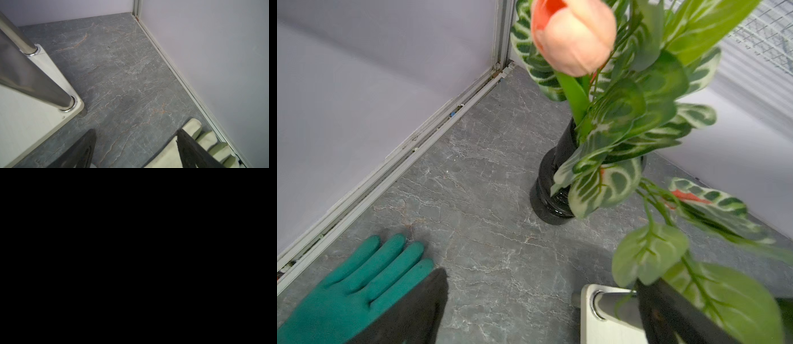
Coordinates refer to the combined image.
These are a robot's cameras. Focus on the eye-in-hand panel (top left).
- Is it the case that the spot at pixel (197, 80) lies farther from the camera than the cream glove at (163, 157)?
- yes
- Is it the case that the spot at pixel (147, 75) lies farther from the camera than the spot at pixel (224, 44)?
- yes
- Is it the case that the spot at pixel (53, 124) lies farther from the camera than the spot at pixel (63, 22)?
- no
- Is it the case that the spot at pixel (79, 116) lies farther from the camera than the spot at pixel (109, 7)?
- no
